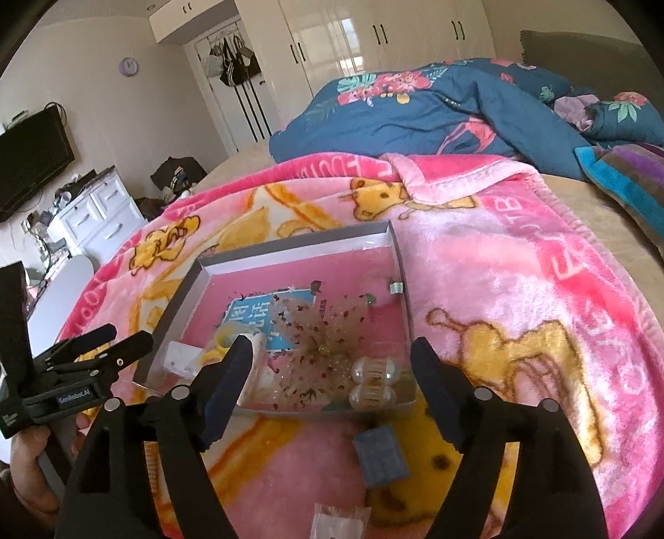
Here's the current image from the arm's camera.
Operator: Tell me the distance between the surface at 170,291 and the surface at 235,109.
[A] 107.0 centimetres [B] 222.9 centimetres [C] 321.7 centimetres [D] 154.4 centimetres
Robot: C
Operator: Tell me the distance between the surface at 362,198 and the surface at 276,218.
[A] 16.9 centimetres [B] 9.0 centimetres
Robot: A
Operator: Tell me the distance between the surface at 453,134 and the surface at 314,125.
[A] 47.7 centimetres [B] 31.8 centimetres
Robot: B
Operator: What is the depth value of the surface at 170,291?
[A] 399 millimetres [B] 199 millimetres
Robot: A
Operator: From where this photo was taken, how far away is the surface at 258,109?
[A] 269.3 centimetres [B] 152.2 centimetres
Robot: A
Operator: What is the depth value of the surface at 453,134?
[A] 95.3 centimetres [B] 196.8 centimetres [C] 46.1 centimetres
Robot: C
